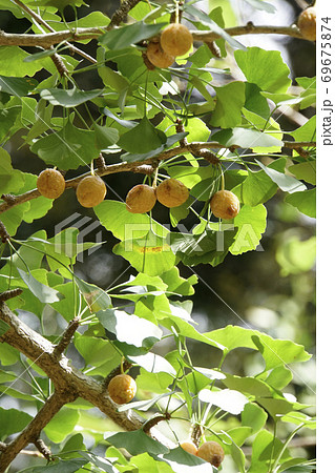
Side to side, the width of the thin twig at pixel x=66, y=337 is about 0.9 centimeters.
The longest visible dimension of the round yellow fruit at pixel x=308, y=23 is 2.3 centimeters.
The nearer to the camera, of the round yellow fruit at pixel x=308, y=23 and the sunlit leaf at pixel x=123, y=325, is the round yellow fruit.
